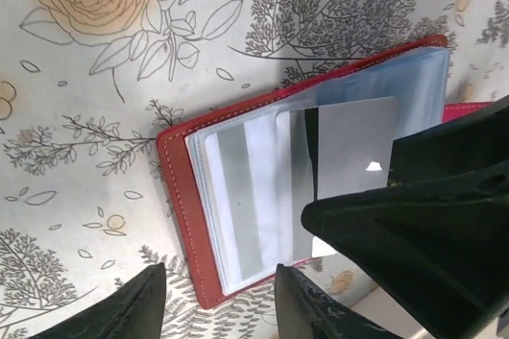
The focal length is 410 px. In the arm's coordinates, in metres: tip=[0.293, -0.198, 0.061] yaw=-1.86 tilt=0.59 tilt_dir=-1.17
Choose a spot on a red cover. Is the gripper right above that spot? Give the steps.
Red cover: at (174, 157)
Where the gripper would land: (174, 218)
Gap right in the picture ≈ 0.001 m
Gap up in the picture ≈ 0.028 m
Picture right, in the arm's axes = (cos(yaw), sin(yaw)) = (cos(-1.86), sin(-1.86)) = (-0.285, -0.958)
Picture up, in the arm's axes = (-sin(yaw), cos(yaw)) = (0.958, -0.285)
Move = gap right × picture right + gap up × picture up = 0.001 × (-0.285, -0.958) + 0.028 × (0.958, -0.285) = (0.027, -0.009) m
New position = tip + move = (0.293, -0.198) + (0.027, -0.009) = (0.320, -0.207) m
Distance to move = √(0.027² + (-0.009)²) = 0.028 m
Lined up (within 0.02 m)? 0.028 ≥ 0.02, so no
